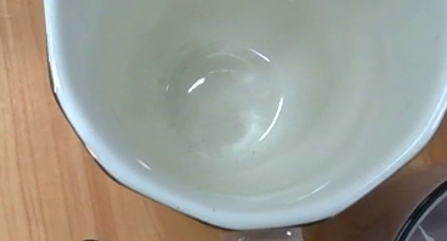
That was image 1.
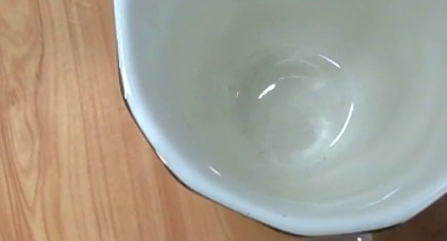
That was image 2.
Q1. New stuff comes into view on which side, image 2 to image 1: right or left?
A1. Right

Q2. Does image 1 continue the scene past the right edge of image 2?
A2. Yes

